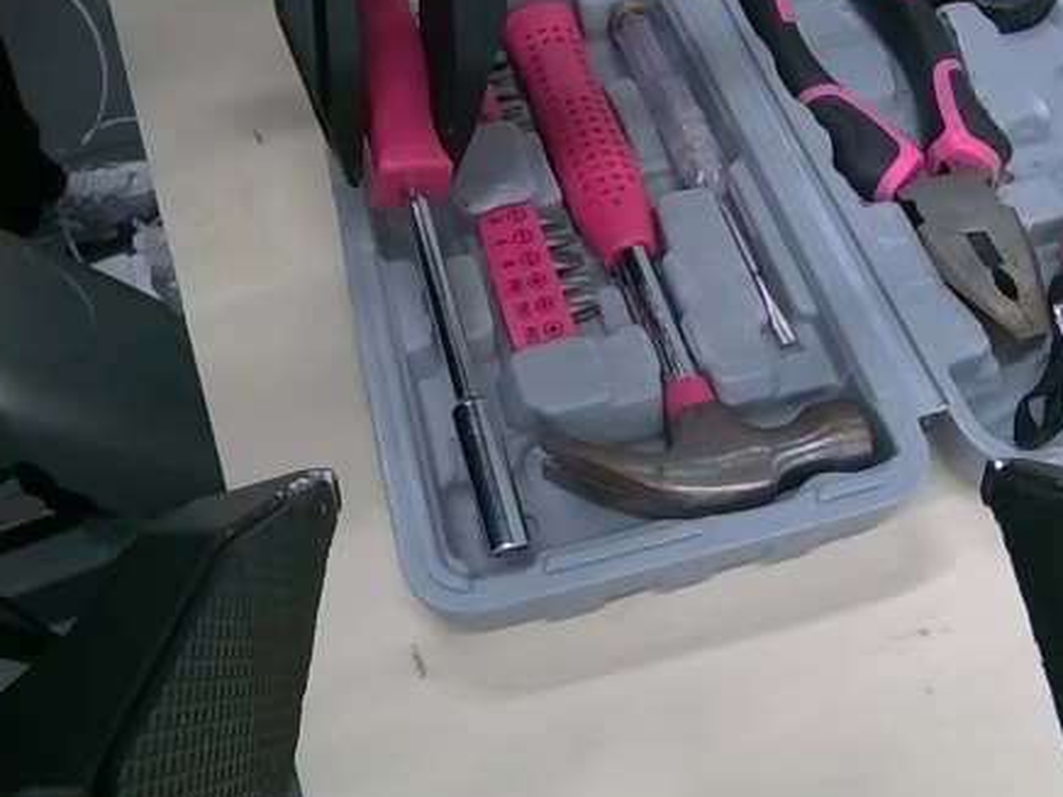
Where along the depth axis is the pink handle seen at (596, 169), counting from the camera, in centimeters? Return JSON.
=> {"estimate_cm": 26}
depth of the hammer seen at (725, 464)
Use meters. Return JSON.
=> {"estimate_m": 0.22}
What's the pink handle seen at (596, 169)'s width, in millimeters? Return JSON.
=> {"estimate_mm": 21}
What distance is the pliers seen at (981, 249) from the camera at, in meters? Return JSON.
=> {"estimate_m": 0.25}
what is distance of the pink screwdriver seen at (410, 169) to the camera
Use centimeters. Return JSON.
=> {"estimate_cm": 22}
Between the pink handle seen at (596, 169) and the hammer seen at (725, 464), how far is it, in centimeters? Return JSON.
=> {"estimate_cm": 10}
